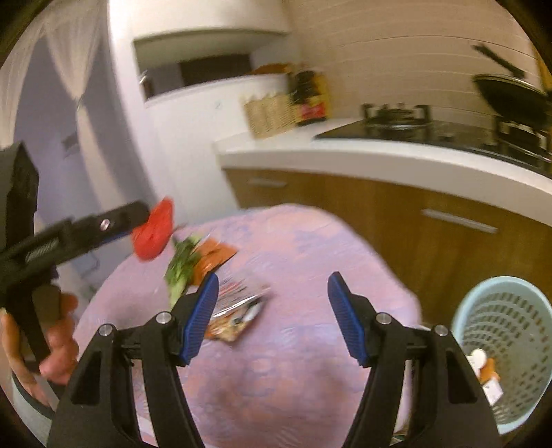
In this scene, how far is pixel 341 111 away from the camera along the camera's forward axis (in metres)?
0.860

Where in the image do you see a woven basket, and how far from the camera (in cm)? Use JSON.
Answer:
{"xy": [269, 113], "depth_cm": 68.0}

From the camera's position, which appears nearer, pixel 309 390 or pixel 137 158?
pixel 309 390

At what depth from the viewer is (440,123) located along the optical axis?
1.474 ft

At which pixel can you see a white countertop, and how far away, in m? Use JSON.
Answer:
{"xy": [380, 161], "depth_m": 0.311}

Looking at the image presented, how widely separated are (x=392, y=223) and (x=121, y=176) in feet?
3.217

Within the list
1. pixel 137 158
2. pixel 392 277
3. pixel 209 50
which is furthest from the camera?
pixel 209 50

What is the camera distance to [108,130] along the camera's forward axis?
0.618 meters

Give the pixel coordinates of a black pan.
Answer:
(511,99)

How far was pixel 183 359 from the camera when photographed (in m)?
0.061

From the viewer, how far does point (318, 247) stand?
1.024 ft

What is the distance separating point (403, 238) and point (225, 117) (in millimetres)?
660

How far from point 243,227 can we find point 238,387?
0.970ft

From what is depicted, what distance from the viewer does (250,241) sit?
14.62 inches

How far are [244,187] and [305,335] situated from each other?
1.842ft

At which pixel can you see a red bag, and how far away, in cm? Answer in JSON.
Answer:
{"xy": [154, 228], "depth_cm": 41.4}

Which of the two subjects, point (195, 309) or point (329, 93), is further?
point (329, 93)

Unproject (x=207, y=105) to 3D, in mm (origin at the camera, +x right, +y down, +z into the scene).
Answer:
(-227, -403, 602)

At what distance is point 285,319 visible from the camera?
0.224 metres

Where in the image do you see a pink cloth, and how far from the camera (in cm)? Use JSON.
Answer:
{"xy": [293, 345], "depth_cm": 19.5}

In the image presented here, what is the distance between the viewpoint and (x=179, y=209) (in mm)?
635

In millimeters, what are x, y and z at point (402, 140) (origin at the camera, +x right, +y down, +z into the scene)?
(245, -163, 329)

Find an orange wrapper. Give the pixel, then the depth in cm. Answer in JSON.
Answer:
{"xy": [216, 257], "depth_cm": 33.5}
